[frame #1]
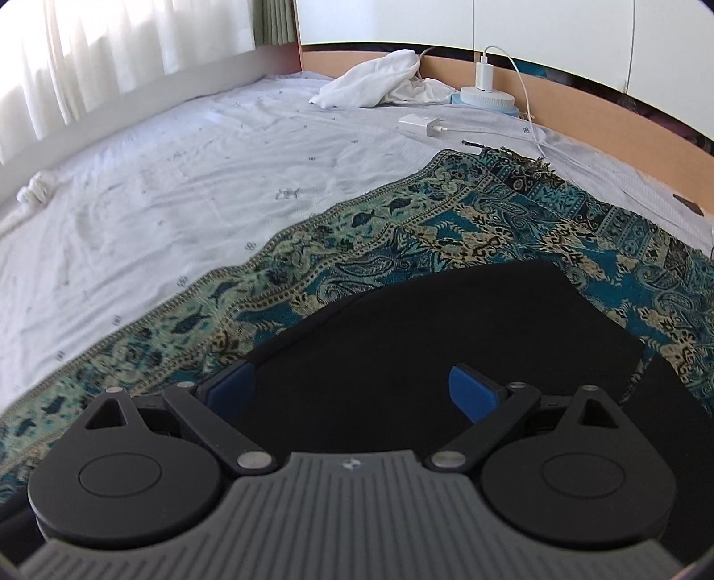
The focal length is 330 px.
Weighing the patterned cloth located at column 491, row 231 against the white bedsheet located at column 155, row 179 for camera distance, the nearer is the patterned cloth.
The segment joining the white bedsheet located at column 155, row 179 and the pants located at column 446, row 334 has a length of 57.2 cm.
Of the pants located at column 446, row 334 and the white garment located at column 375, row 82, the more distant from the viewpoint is the white garment.
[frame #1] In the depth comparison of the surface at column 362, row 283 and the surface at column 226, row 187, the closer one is the surface at column 362, row 283.
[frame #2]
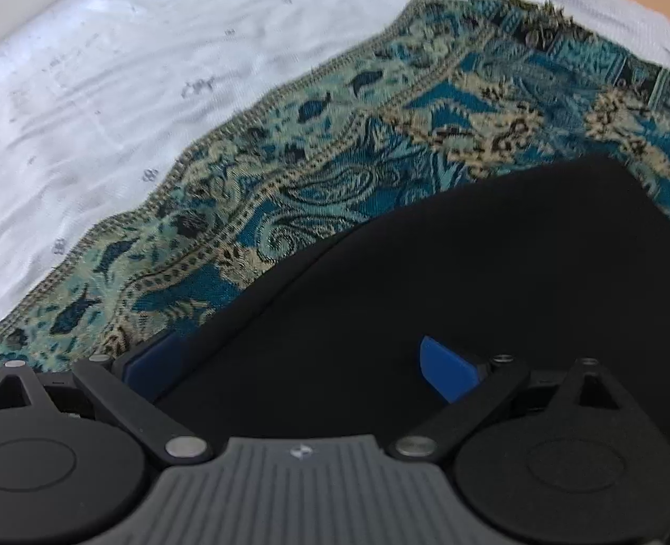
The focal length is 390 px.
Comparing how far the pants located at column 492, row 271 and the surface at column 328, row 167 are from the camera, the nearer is the pants located at column 492, row 271.
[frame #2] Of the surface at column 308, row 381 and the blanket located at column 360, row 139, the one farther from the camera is the blanket located at column 360, row 139.
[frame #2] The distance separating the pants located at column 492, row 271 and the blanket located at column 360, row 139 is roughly 11.6 cm.
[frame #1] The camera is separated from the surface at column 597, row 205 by 32.6 cm.
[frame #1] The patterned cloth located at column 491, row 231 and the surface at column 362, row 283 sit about 15.0 cm from each other.
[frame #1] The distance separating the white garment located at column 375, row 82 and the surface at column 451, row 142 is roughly 31.2 cm.
